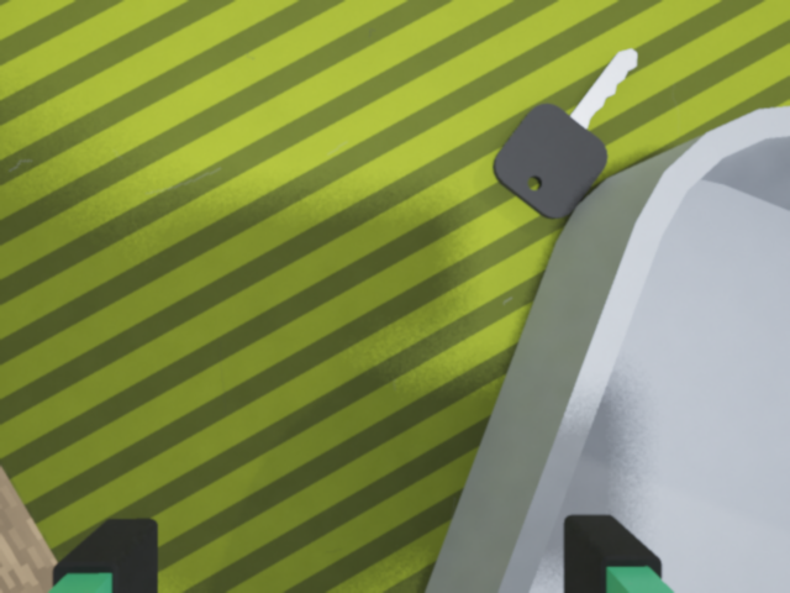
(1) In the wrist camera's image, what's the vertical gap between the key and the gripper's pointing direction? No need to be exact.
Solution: up by 89 millimetres
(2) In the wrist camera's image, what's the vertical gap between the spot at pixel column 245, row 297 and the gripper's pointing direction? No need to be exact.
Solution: up by 48 millimetres
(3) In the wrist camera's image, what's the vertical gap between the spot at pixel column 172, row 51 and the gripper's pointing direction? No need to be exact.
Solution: up by 115 millimetres
